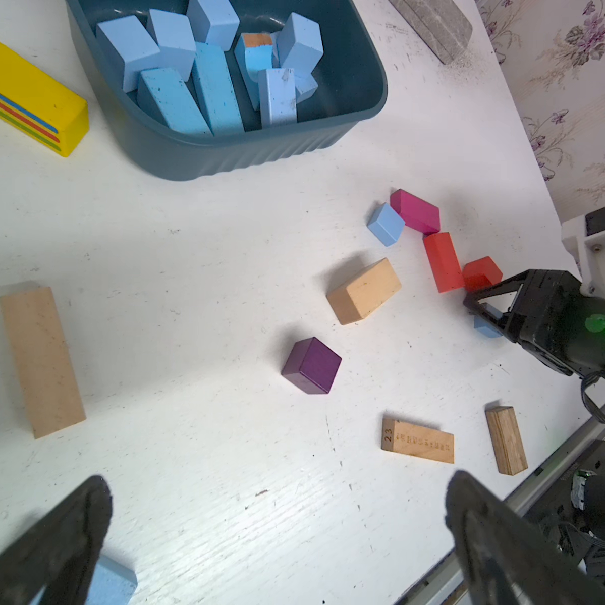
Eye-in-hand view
teleop check: sideways distance from claw to the red block at pixel (439, 244)? -> Right: 0.174 m.
Before approaching the blue block at pixel (126, 43), how far must I move horizontally and vertically to be lined up? -> Left: 0.106 m, up: 0.129 m.
How much should the claw move across and up or down to aim at the blue brick at pixel (166, 102)? -> Left: 0.079 m, up: 0.095 m.
how much sideways and how much vertical for the gripper to target the dark teal plastic tub at pixel (150, 137) -> Left: 0.076 m, up: 0.077 m.
